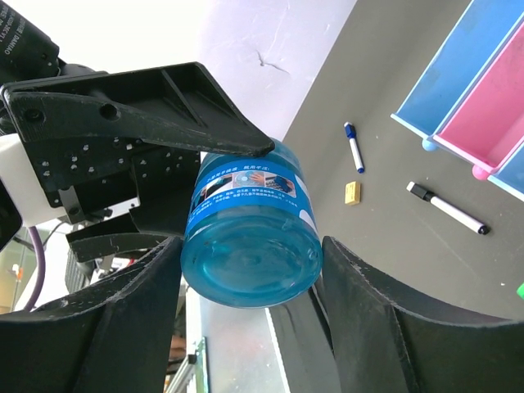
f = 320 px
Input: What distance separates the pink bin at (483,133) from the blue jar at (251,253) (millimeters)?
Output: 304 millimeters
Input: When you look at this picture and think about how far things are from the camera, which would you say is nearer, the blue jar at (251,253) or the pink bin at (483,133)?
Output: the blue jar
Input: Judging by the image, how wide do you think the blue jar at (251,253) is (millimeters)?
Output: 56 millimeters
